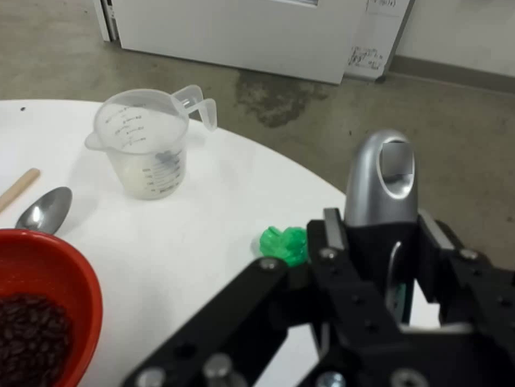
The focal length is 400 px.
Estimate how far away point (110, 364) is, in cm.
34.1
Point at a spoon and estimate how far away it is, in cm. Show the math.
Position in the image: (43, 216)
Edges: (36, 201), (60, 225)
Size in pixels = √((60 - 36)² + (225 - 201)²) = 34 px
Real size ≈ 3.2 cm
Depth = focal length × real size / size in pixels = 400 × 3.2 / 34 = 37.6 cm
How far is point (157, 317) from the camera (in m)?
0.368
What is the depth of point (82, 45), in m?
1.718
